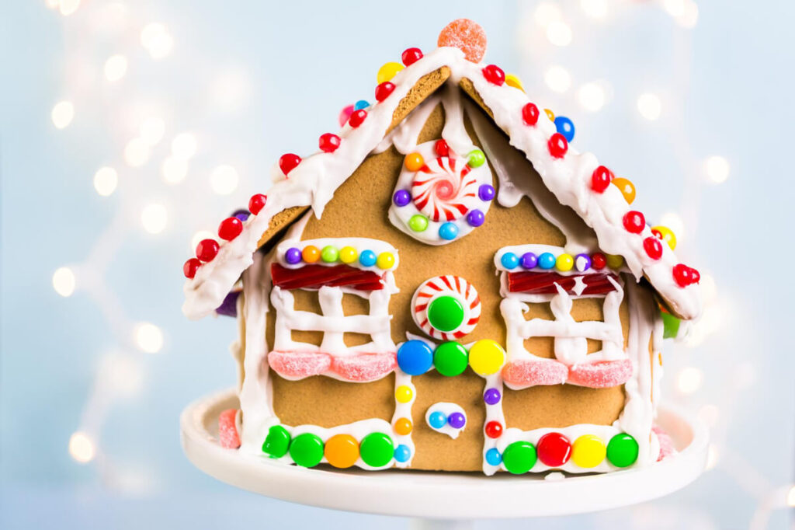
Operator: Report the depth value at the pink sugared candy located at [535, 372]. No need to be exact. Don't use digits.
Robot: Forty-six centimetres
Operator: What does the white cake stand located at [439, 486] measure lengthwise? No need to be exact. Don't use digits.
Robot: Eighteen centimetres
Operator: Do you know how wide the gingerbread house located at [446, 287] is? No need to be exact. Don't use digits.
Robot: Nineteen centimetres
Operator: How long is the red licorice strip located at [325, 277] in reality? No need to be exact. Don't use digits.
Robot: Four centimetres
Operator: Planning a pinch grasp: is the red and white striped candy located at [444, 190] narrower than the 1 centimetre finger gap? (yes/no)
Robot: No
